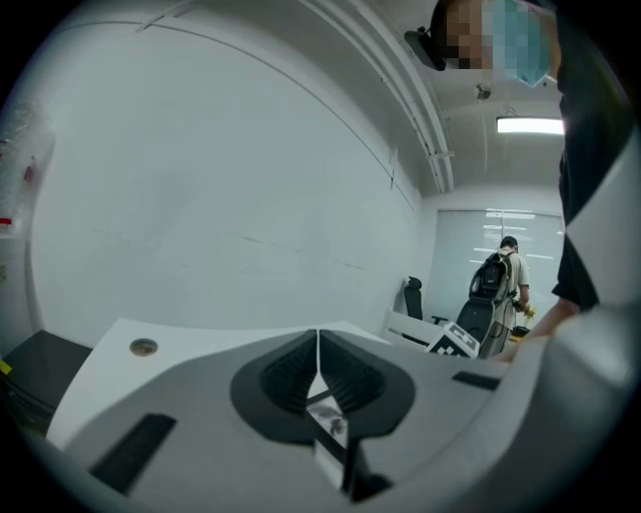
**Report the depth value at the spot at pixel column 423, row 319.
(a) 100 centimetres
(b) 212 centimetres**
(b) 212 centimetres

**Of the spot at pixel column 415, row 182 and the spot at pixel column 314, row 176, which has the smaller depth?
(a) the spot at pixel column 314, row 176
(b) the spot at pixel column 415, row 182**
(a) the spot at pixel column 314, row 176

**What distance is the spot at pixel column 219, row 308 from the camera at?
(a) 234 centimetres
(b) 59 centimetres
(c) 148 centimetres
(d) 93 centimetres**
(b) 59 centimetres

